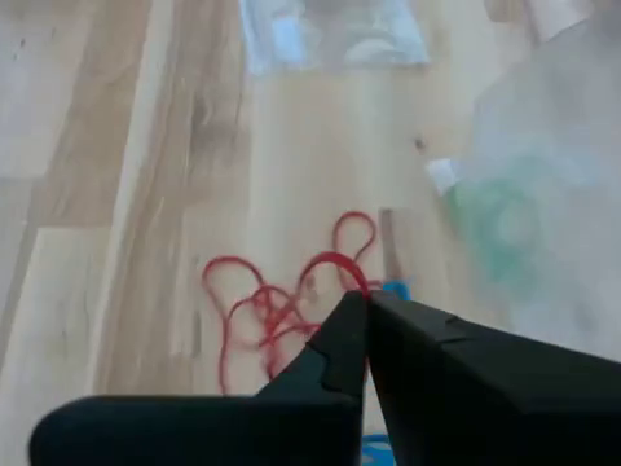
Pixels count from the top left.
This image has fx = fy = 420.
the surface at (523, 154) z-depth ... 331 mm
measured distance the surface at (56, 383) to the surface at (212, 335) ... 86 mm
the surface at (457, 144) depth (from camera) ... 328 mm
depth at the surface at (212, 335) ... 249 mm
